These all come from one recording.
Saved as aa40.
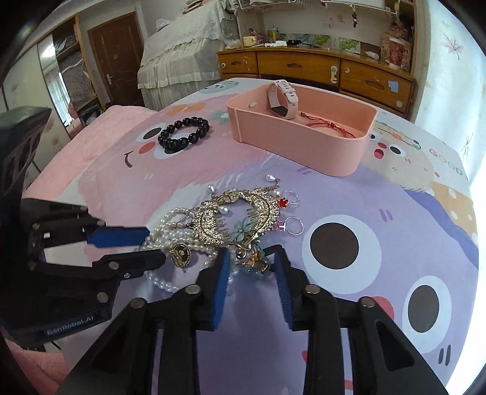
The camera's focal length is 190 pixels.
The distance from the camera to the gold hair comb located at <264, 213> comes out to 5.9 inches.
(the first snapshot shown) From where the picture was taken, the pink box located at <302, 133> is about 6.4 inches away.
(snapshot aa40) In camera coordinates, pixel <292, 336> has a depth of 3.9 inches.
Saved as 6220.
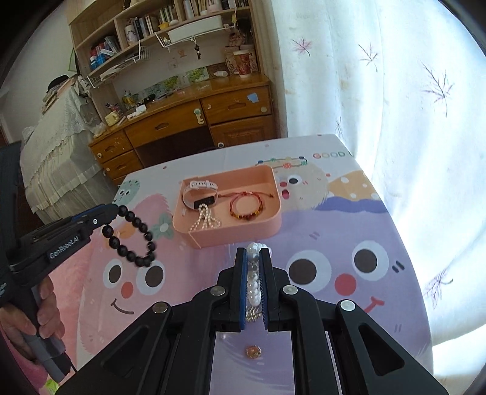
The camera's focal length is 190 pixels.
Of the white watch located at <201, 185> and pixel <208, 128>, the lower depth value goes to the white watch located at <201, 185>.
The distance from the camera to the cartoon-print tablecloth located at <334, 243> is 10.7 inches.
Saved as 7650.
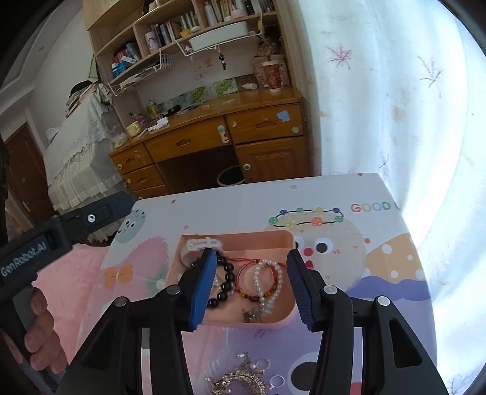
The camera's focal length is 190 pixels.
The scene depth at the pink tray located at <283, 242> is 10.7 inches.
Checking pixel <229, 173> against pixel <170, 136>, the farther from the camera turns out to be pixel <229, 173>.
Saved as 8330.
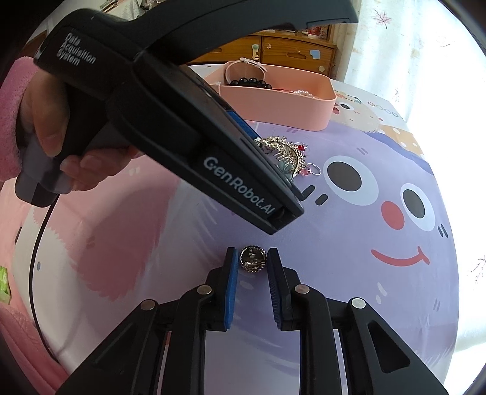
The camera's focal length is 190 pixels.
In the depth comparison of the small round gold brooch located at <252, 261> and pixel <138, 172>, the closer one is the small round gold brooch located at <252, 261>.
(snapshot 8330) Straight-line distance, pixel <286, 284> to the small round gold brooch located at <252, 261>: 1.9 inches.
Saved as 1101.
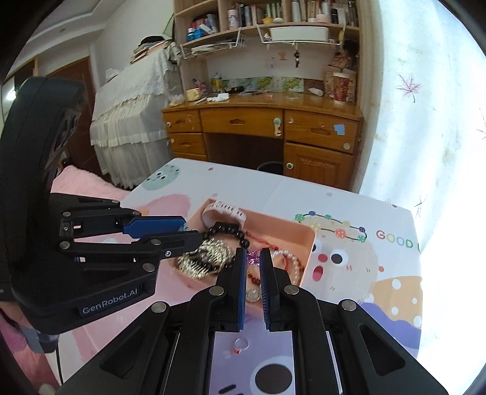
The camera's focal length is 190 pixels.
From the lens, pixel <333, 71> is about 32.5 inches away.
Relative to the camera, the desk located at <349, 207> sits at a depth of 13.0 inches.
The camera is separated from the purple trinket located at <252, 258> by 10.1 inches.
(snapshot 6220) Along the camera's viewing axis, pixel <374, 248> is 9.8 inches out.
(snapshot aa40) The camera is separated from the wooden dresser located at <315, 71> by 27.2 inches.
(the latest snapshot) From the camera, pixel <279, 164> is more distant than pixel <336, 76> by 23.4 inches.
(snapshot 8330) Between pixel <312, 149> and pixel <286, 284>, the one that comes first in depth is pixel <286, 284>.
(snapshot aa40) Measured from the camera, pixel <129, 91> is 90.1 inches away.
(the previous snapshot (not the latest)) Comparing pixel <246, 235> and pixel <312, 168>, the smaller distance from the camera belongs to pixel <246, 235>.
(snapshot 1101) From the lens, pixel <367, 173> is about 17.7 inches away.
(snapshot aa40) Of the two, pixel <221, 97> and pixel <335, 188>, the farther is pixel <221, 97>.
